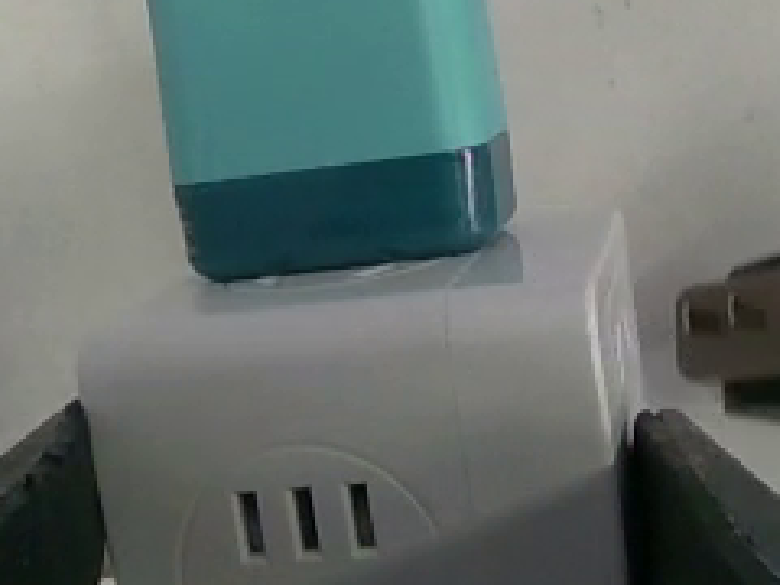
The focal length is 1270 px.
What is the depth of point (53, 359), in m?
0.25
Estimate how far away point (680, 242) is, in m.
0.40
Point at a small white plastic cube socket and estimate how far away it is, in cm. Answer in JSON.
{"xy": [359, 466], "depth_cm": 13.3}
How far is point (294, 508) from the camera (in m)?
0.14
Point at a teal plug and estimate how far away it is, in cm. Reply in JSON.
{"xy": [323, 40], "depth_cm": 15.3}
